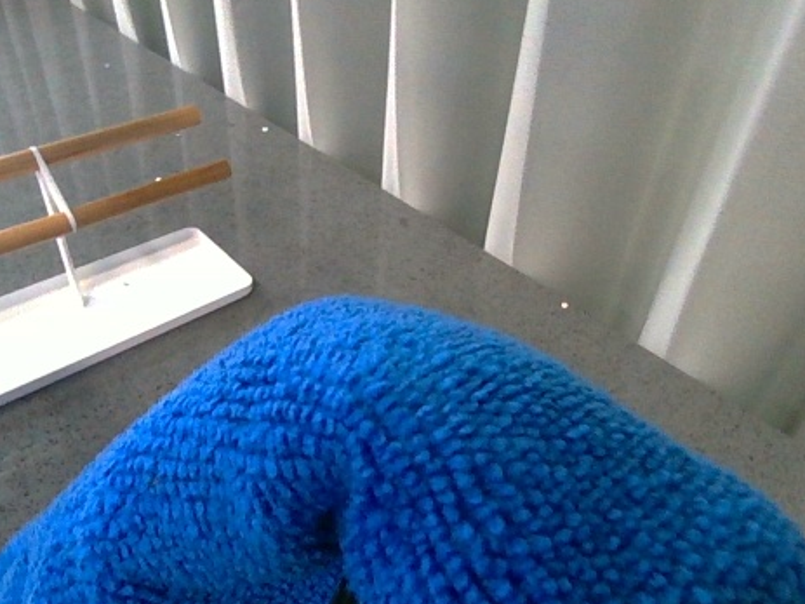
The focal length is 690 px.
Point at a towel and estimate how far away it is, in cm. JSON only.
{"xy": [552, 566], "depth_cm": 6.3}
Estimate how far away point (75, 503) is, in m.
0.09
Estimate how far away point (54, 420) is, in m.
0.47
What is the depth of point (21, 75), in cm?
97.7
